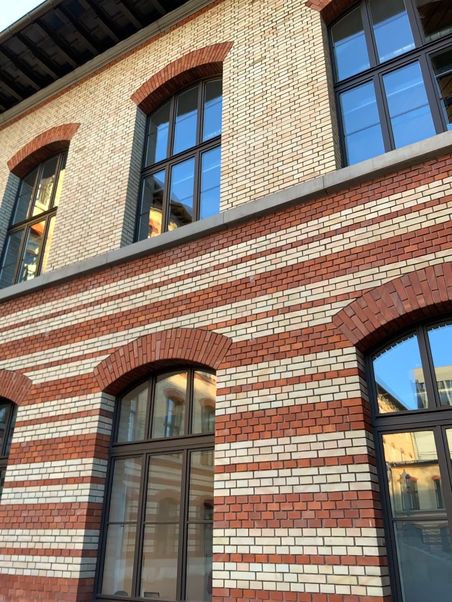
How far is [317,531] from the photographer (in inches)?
167

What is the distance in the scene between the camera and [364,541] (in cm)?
407

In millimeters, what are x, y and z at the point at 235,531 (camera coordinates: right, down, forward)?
(97, 2212, 4711)

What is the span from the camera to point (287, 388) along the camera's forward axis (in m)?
4.94

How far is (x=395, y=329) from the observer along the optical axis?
478 centimetres

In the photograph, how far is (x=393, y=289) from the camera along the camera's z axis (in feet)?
15.8

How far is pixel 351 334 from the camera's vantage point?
484 cm

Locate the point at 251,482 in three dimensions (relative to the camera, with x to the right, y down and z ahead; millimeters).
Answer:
(255, 1781, 4793)

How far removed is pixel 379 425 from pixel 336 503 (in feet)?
2.63

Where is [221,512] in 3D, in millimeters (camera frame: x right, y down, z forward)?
(-36, 2114, 4891)

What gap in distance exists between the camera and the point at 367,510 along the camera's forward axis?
4.16 metres

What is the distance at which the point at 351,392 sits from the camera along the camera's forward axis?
462 centimetres

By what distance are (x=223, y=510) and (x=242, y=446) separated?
0.62 m

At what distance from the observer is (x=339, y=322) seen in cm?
492
